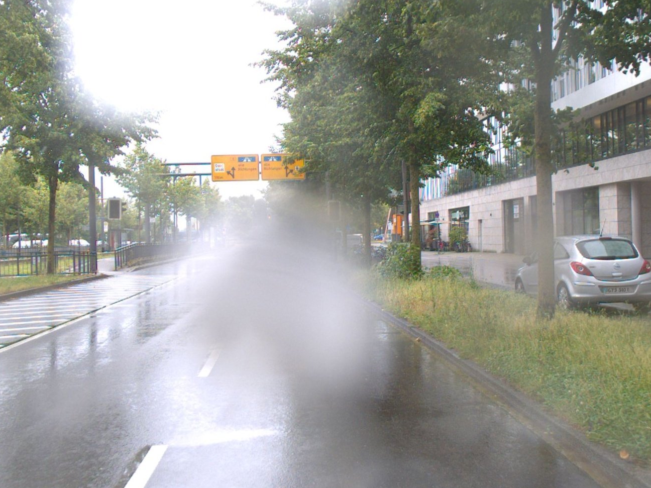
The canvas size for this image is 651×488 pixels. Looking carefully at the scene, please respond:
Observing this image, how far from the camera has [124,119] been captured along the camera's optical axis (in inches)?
1109

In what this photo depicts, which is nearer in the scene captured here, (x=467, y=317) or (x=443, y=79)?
(x=467, y=317)

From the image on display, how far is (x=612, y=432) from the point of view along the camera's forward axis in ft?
18.3

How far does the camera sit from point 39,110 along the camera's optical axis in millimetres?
28793

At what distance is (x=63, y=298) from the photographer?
22641mm

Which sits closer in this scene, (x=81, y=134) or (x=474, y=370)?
(x=474, y=370)

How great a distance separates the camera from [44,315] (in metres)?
17.3

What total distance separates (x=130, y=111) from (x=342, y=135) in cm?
825

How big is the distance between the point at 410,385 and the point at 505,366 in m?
1.04

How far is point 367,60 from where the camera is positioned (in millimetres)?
20462

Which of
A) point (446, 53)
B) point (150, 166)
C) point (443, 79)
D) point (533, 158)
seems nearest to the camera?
point (446, 53)

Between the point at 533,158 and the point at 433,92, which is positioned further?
the point at 433,92

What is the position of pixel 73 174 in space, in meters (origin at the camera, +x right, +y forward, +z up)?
(-8.80, 28.17, 2.32)

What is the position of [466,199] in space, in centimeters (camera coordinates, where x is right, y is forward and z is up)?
(1204, 6861, 366)

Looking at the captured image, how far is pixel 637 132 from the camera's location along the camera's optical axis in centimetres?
3682

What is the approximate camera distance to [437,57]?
1027 centimetres

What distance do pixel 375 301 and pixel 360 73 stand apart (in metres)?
6.78

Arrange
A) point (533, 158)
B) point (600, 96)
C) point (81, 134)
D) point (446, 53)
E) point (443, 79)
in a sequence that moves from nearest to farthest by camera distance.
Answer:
point (446, 53) < point (533, 158) < point (443, 79) < point (81, 134) < point (600, 96)

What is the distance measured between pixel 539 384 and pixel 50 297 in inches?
703

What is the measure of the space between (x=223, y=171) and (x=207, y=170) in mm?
1105

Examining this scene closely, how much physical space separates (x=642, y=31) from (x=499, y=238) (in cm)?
4862

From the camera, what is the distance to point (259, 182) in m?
57.5

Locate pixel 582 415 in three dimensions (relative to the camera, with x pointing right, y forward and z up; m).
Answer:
(1.99, 6.21, -1.26)
